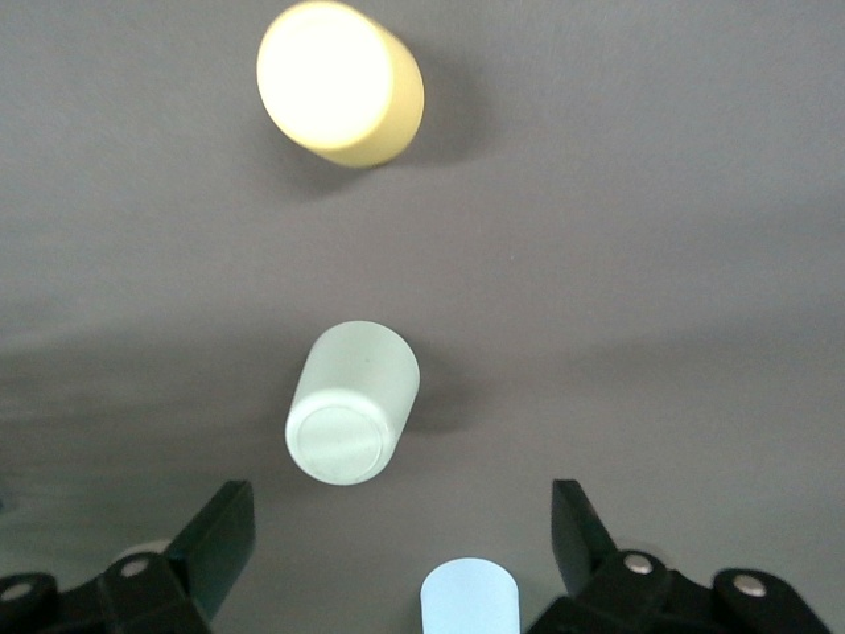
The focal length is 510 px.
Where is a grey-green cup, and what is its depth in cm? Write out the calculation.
Pixel: (351, 403)
Endpoints: (298, 382), (404, 424)
Size in pixels = √((404 - 298)² + (424 - 382)²) = 114 px
Real size ≈ 6.1 cm
Depth = focal length × real size / size in pixels = 510 × 6.1 / 114 = 27.3 cm
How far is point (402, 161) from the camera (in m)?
0.30
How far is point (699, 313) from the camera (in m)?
0.32
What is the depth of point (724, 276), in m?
0.32
